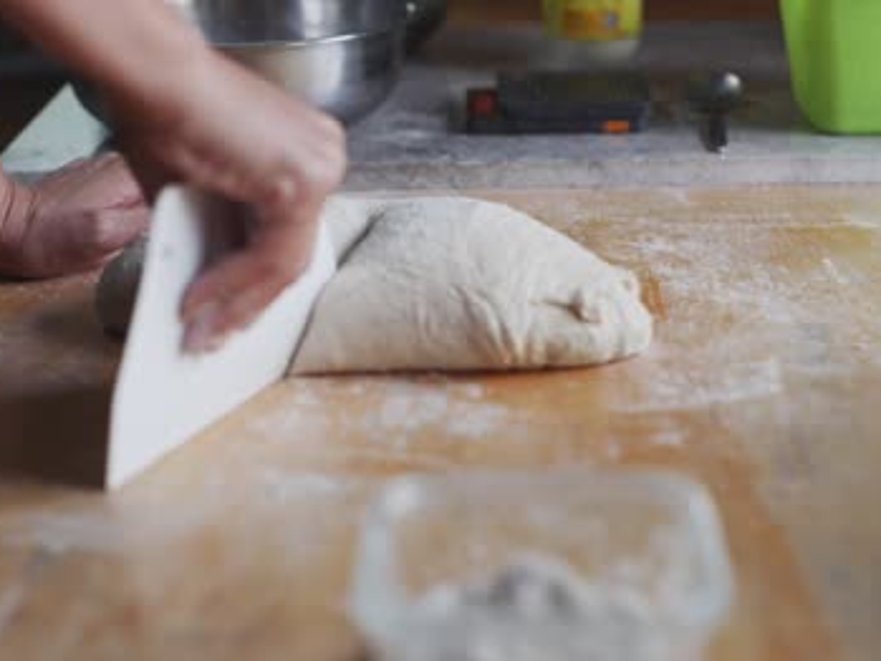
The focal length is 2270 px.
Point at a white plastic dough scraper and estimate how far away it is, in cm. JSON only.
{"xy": [157, 334], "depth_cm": 101.6}
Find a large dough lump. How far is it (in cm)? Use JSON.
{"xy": [450, 293], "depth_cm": 111.0}
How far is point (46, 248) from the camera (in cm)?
124.6
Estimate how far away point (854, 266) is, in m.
1.229
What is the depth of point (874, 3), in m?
1.391
